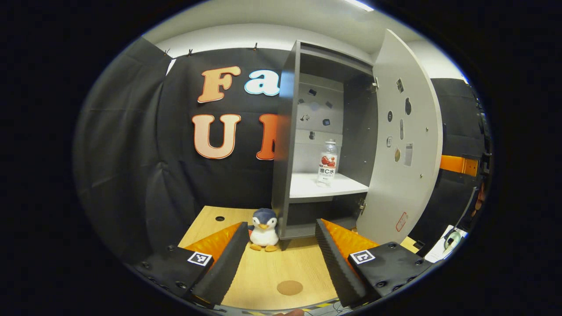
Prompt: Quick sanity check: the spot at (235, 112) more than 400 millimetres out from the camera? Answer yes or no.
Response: Yes

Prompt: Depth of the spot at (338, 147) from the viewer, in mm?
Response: 759

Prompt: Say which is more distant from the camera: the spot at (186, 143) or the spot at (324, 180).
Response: spot at (186, 143)

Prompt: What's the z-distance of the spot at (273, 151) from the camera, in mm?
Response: 870

